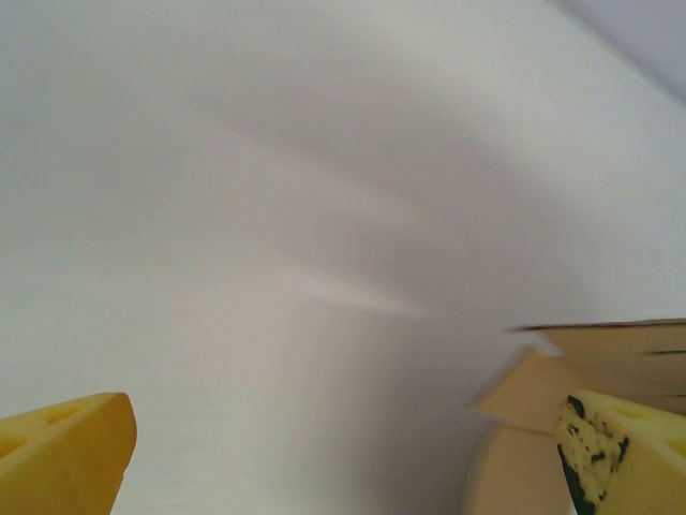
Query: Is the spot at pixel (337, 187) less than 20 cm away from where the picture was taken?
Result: No
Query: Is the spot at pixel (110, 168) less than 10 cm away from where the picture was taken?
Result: No
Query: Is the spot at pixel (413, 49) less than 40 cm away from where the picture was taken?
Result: Yes
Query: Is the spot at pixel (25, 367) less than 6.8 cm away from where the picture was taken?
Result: No
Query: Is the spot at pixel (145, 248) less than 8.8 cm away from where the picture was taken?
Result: No
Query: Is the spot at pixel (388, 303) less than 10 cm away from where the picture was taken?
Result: No
